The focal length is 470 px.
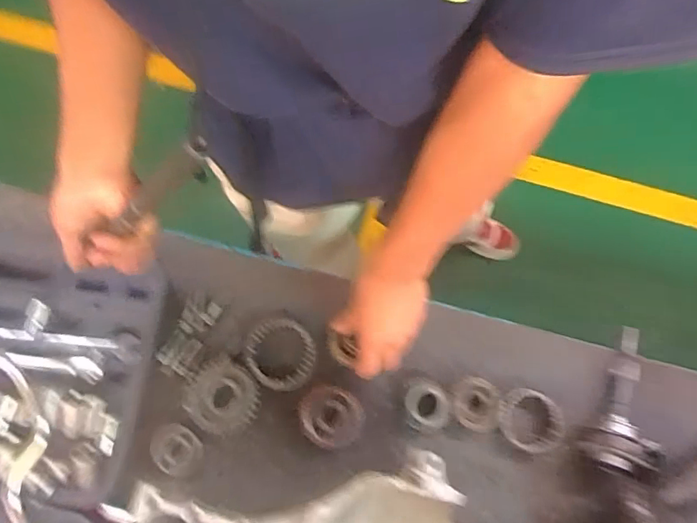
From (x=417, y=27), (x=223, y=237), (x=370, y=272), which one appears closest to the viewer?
(x=417, y=27)

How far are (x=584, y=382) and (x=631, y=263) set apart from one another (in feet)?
3.257

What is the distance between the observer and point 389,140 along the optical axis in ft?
1.468

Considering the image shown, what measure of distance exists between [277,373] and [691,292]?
1.301 metres

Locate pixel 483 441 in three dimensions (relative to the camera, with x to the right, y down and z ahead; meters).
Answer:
(0.160, 0.213, 0.558)

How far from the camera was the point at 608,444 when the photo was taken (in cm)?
52.7

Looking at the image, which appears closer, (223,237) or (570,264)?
(223,237)

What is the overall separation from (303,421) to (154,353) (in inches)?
7.76

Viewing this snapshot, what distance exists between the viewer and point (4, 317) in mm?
578

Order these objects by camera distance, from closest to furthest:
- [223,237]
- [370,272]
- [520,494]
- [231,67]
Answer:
[231,67]
[370,272]
[520,494]
[223,237]

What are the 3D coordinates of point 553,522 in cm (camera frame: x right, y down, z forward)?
(23.3, 29.8, 53.9)

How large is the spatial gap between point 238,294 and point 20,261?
299 mm

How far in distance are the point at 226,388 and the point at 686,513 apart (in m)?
0.474

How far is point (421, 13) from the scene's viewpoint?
0.875ft

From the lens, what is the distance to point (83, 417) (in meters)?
0.531

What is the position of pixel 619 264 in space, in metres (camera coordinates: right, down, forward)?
(0.808, 0.008, 1.408)

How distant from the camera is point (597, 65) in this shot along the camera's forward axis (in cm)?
27.4

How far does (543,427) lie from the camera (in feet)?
1.804

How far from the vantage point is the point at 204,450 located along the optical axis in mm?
555

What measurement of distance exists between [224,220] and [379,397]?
0.303 metres

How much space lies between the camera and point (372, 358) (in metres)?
0.491

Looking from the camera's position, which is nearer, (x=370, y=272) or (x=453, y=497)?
(x=453, y=497)

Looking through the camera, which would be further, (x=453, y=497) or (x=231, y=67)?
(x=453, y=497)
